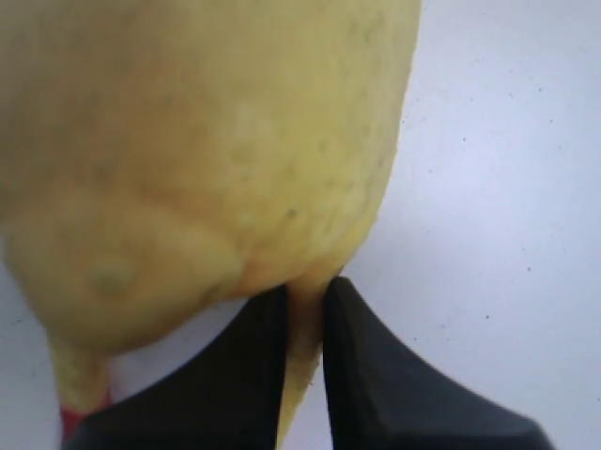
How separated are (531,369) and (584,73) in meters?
0.091

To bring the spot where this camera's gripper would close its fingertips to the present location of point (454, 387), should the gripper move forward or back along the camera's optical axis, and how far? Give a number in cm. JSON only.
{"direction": "back", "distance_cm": 5.2}

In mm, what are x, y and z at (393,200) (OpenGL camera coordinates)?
(28, 2, -137)

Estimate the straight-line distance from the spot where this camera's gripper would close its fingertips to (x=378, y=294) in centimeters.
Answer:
3.2

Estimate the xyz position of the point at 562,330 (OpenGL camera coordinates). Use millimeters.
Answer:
(82, -39, -146)

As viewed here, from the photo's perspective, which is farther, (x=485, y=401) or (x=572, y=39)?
(x=572, y=39)

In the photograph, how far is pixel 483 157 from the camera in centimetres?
13.6

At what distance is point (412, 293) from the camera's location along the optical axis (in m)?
0.142

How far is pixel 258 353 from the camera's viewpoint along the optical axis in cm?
7.8

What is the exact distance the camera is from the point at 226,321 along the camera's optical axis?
0.140 metres

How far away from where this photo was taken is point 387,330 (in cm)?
8.9

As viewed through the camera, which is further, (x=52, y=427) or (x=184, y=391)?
(x=52, y=427)

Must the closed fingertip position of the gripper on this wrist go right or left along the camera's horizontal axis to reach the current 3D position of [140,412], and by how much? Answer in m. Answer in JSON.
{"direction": "left", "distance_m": 0.021}

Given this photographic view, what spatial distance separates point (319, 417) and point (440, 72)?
0.111 meters

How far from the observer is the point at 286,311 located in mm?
113

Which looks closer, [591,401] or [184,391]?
[184,391]

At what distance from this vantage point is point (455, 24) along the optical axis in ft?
0.425

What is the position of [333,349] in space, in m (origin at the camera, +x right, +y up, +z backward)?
(0.007, -0.030, -0.096)

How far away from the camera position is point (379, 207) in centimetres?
13.6

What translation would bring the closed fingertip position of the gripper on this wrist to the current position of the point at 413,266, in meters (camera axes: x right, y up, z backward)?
(0.033, 0.015, -0.021)

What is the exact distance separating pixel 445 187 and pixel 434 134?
0.053ft

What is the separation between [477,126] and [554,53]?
0.029 metres

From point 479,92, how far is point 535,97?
0.054 ft

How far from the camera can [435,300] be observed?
5.62 inches
